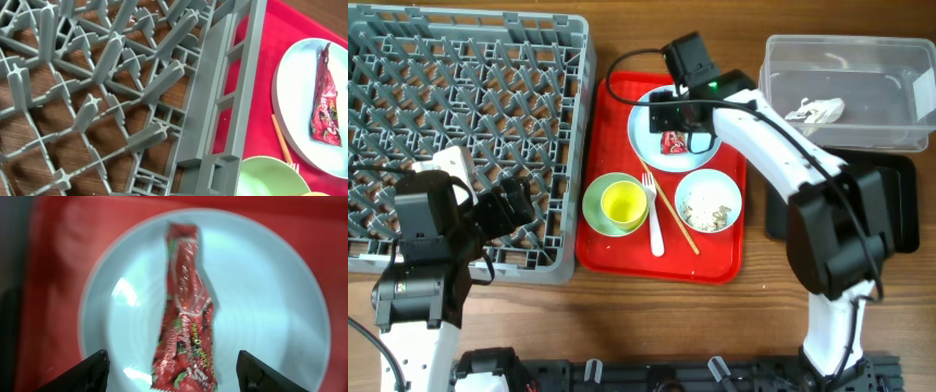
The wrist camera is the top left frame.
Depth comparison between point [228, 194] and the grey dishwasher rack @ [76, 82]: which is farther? the grey dishwasher rack @ [76, 82]
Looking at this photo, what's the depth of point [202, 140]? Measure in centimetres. 26 centimetres
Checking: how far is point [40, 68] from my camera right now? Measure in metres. 0.27 metres
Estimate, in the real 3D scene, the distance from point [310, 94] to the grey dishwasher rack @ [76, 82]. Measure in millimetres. 301 millimetres
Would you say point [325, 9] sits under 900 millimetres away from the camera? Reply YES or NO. YES
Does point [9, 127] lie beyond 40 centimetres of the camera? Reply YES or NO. NO
